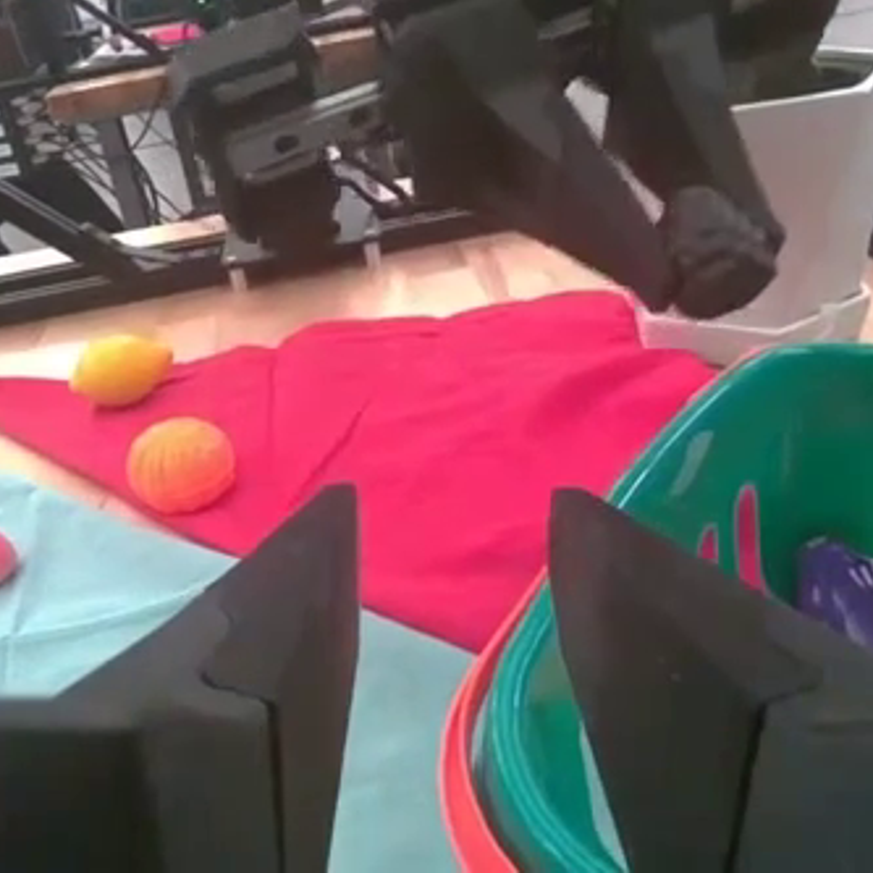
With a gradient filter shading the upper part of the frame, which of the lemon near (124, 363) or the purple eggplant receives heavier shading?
The lemon.

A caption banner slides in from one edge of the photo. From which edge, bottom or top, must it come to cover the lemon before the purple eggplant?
Top.

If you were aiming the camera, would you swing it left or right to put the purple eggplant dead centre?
Right.

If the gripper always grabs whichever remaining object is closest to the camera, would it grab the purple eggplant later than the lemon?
No.

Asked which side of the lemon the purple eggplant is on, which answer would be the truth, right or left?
Right.

